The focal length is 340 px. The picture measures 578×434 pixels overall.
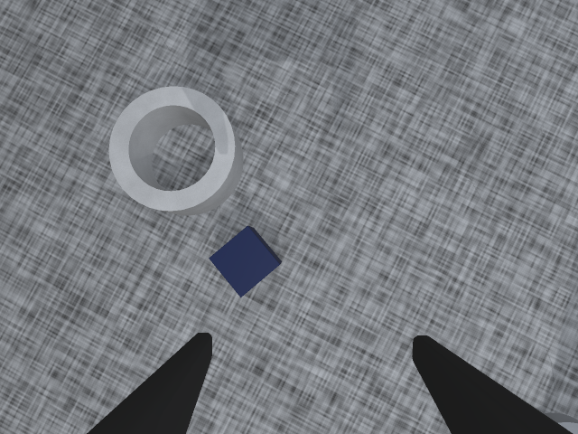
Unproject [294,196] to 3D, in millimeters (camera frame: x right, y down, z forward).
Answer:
(6, -20, 340)

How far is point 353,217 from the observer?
337mm

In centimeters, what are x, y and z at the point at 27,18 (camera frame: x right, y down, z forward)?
(-27.6, -20.9, 36.0)

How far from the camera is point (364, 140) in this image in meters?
0.343

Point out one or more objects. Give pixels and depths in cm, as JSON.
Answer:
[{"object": "block", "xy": [245, 260], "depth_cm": 29.2}]

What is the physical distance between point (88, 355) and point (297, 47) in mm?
371

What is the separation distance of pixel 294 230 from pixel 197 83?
7.12 inches

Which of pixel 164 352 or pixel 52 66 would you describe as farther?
pixel 52 66

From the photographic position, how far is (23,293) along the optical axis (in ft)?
1.109

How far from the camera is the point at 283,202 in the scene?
1.115ft

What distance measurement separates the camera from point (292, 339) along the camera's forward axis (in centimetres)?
32.9

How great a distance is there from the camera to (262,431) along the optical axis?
323mm

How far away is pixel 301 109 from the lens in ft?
1.137

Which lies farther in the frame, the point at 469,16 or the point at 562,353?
the point at 469,16

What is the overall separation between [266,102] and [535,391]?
0.380m

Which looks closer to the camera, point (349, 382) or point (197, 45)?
point (349, 382)

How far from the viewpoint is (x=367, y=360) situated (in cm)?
32.6

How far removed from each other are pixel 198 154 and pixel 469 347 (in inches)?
12.76
